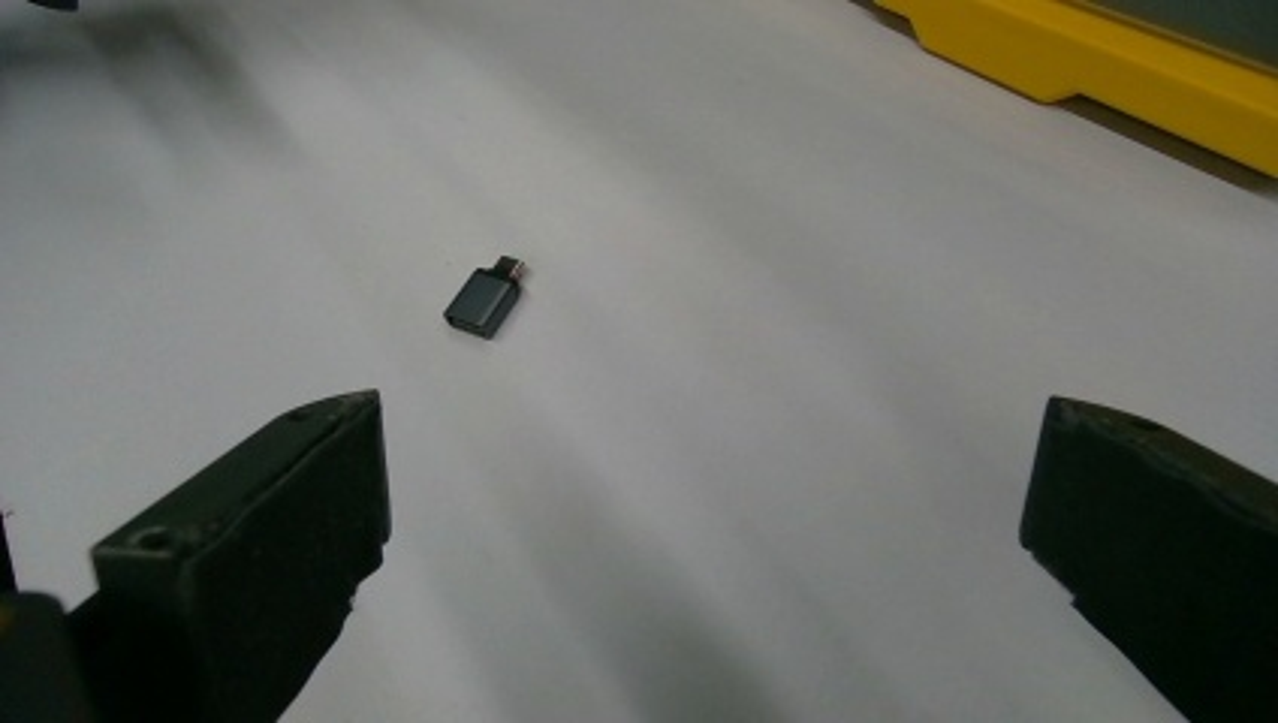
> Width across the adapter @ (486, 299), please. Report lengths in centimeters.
1.5
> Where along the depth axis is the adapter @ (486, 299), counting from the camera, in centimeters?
18.5
